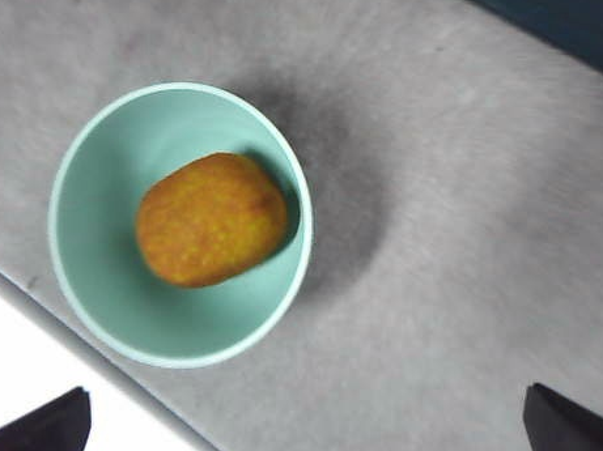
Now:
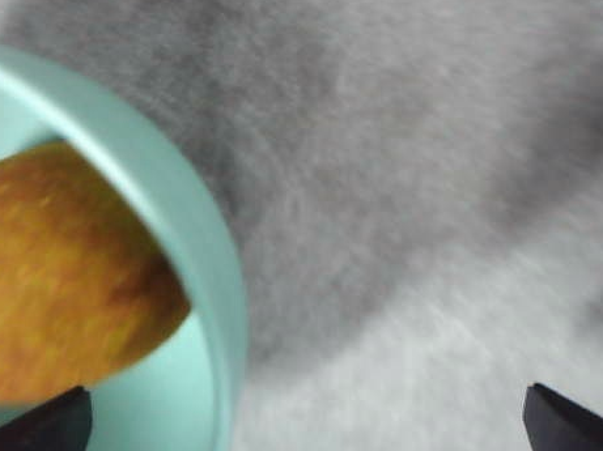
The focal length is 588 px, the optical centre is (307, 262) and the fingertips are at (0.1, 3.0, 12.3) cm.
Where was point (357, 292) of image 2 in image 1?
[367, 237]
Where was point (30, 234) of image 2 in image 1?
[218, 176]
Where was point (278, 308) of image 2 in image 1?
[324, 254]
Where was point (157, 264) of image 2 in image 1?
[270, 198]
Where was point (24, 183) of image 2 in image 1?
[218, 158]
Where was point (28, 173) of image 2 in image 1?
[216, 158]
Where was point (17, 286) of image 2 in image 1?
[210, 201]
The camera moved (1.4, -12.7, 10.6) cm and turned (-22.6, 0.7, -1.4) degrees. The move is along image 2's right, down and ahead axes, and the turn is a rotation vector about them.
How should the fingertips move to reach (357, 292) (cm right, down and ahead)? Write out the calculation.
Same point in image 1: (367, 237)
Lens distortion: small
With the camera's turn undone = (367, 237) rotated by (22.6, -0.7, 1.4) degrees = (369, -11)
Parallax in y = -11 - 292 = -303 px
Pixels from centre = -11 - 262 = -273 px
Depth = (focal length * move down - pixels from centre * move ahead) / parallax = (588 * (-12.7) - (-273) * 10.6) / (-303) = (-7467.6 - (-2893.8)) / (-303) = -4573.8 / (-303) = 15.1 cm
Right of the camera = (x - centre x) * depth / focal length = (357 - 307) * 15.1 / 588 = 1.3 cm
Down from the camera = (y - centre y) * depth / focal length = (292 - 262) * 15.1 / 588 = 0.8 cm
From the fingertips = (right, down, depth) - fingertips = (1.3, 0.8, 15.1) - (0.1, 3.0, 12.3) = (1.2, -2.2, 2.8) cm
Would the fingertips close on that exact spot? no
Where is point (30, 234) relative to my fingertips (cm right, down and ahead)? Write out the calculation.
Same point in image 1: (218, 176)
Lens distortion: small
With the camera's turn undone = (218, 176) rotated by (22.6, -0.7, 1.4) degrees = (202, -93)
Parallax in y = -93 - 234 = -327 px
Pixels from centre = -93 - 262 = -355 px
Depth = (focal length * move down - pixels from centre * move ahead) / parallax = (588 * (-12.7) - (-355) * 10.6) / (-327) = (-7467.6 - (-3763)) / (-327) = -3704.6 / (-327) = 11.3 cm
Right of the camera = (x - centre x) * depth / focal length = (30 - 307) * 11.3 / 588 = -5.3 cm
Down from the camera = (y - centre y) * depth / focal length = (234 - 262) * 11.3 / 588 = -0.5 cm
From the fingertips = (right, down, depth) - fingertips = (-5.3, -0.5, 11.3) - (0.1, 3.0, 12.3) = (-5.4, -3.5, -1.0) cm
Would the fingertips close on that exact spot? no
